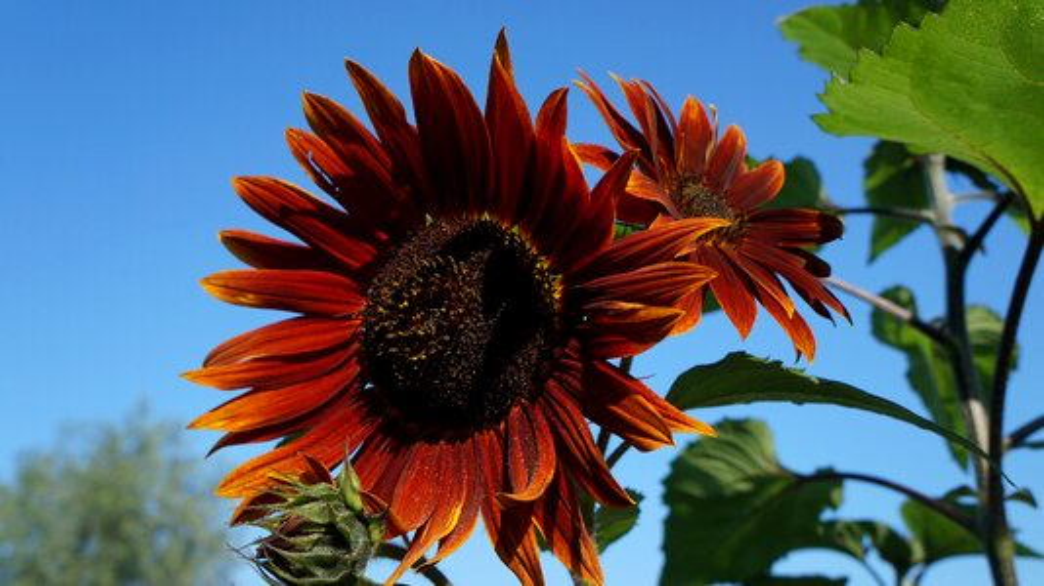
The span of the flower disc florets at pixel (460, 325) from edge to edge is 55 mm.
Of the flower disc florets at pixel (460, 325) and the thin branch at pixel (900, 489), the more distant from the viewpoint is the thin branch.
